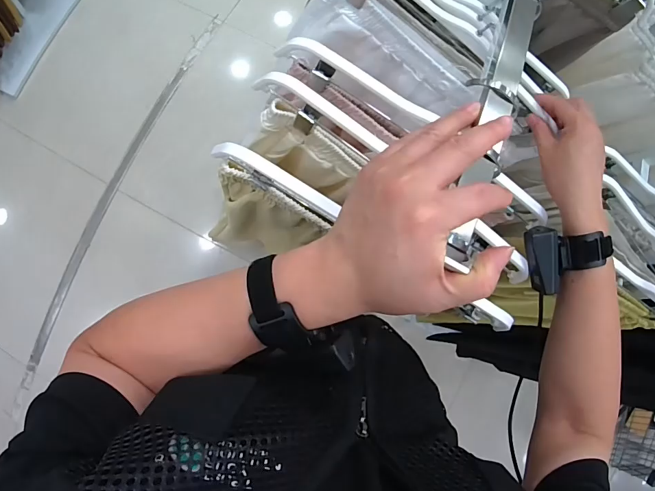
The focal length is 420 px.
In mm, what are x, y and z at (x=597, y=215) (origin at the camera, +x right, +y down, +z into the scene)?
(285, -26, 377)

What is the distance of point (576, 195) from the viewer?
0.38 m

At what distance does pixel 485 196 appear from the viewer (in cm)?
25.5

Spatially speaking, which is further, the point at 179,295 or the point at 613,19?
the point at 613,19

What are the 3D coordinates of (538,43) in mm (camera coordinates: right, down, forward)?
(304, -278, 492)

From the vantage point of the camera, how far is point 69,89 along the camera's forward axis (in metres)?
1.33

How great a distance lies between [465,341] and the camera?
1.36 meters

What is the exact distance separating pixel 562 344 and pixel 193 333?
1.184ft

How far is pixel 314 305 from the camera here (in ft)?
0.96

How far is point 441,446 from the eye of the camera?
290 mm

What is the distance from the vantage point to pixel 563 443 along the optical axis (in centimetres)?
35.1

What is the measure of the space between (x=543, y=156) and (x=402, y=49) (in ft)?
0.71

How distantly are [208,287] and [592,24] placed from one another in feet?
1.85

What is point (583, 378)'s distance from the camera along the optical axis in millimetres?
359

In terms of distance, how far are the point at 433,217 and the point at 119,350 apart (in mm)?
261

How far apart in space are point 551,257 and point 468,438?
5.385ft

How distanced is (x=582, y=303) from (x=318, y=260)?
0.935ft

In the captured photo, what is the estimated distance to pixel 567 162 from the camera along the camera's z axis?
1.266 ft

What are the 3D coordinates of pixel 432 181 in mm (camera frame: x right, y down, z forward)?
(66, -39, 256)
